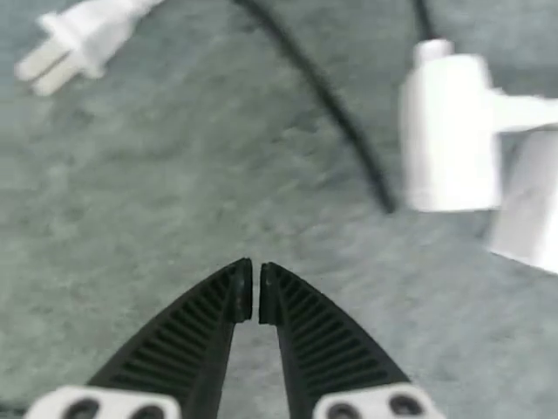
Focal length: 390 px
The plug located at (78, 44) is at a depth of 11.9 centimeters.
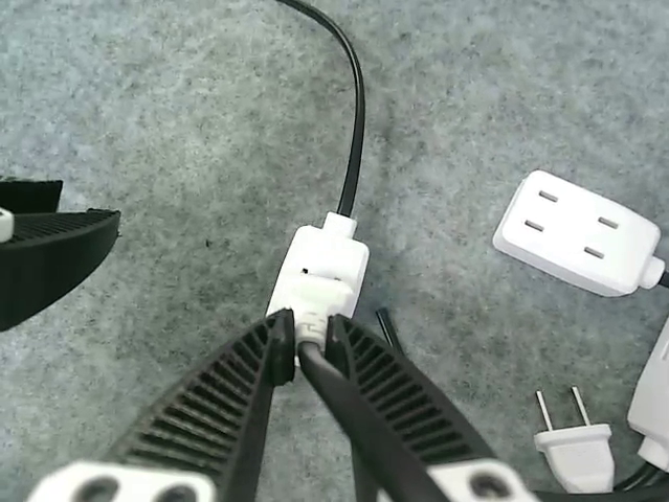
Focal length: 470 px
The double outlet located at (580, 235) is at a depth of 16.2 centimeters.
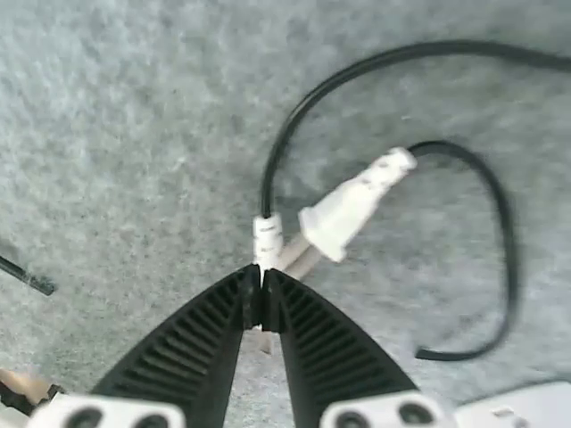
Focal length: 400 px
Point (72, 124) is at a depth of 13.6 centimeters.
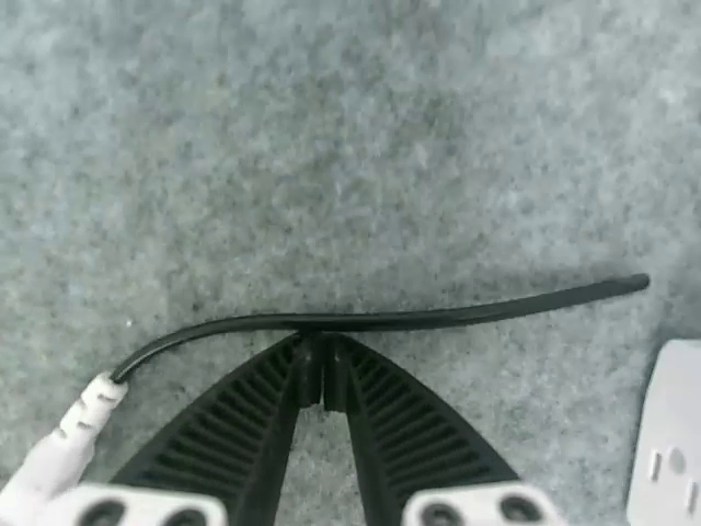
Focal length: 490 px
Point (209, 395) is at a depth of 9.8 centimeters.
